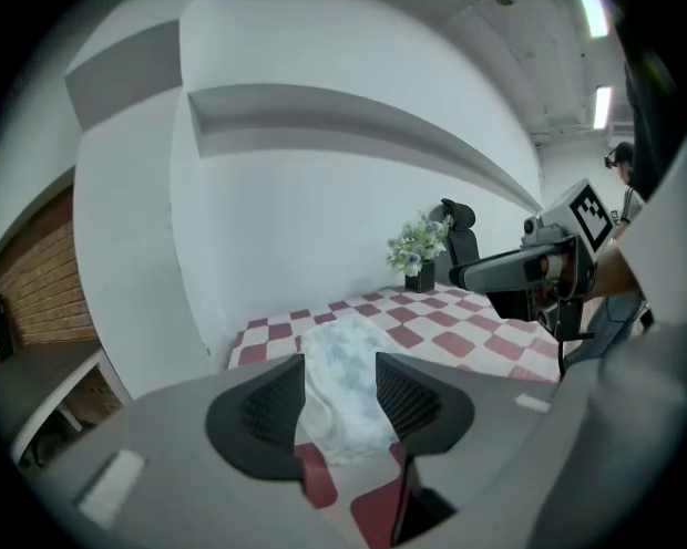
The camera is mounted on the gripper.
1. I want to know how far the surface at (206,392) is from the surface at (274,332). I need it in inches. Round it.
17 in
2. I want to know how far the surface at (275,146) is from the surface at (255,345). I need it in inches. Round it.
25 in
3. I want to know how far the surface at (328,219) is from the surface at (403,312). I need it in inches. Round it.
16 in
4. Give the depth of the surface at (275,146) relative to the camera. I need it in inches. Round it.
19 in
